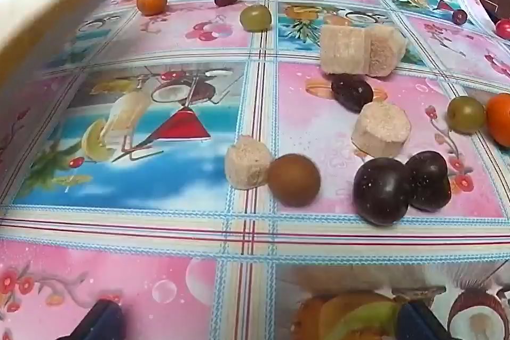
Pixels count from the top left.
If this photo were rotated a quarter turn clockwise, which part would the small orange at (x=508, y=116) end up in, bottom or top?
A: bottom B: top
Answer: A
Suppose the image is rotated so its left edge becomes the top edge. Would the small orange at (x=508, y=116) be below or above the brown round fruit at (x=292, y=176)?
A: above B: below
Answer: B
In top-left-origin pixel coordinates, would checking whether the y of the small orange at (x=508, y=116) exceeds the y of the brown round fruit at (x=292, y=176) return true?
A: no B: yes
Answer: A
